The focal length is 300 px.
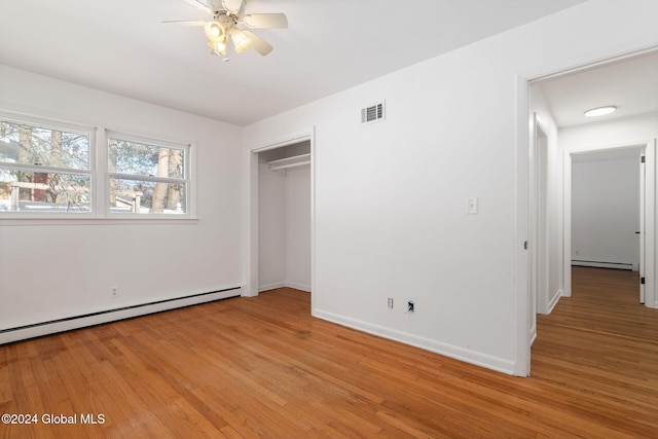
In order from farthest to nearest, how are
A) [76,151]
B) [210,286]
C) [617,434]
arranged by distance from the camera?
[210,286]
[76,151]
[617,434]

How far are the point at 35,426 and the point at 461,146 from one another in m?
3.54

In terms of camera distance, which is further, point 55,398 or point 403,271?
point 403,271

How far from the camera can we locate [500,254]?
7.93 feet

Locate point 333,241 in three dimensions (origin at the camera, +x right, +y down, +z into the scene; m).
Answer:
(0.06, 0.26, 3.60)

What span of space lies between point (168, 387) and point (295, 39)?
2.87 metres

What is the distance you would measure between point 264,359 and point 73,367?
5.10ft

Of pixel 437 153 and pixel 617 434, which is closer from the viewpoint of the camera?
pixel 617 434

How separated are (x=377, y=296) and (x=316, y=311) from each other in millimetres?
950

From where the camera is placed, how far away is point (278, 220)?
5359 mm

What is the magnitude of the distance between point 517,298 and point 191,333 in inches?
123

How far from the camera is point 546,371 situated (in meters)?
2.37

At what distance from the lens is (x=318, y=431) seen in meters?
1.72

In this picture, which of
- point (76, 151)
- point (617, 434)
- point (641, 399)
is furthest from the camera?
point (76, 151)

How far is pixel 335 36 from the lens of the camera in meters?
2.43

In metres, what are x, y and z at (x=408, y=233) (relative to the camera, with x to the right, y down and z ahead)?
(0.78, 0.14, 2.94)

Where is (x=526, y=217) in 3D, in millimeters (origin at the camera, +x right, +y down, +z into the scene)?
(1539, -16, 2326)

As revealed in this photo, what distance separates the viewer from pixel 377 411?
1.89 metres

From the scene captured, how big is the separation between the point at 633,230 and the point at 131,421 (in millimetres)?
9759

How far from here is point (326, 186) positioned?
12.0ft

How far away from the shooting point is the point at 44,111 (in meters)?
3.13

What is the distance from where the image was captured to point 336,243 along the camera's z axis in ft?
11.7

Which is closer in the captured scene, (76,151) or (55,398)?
(55,398)
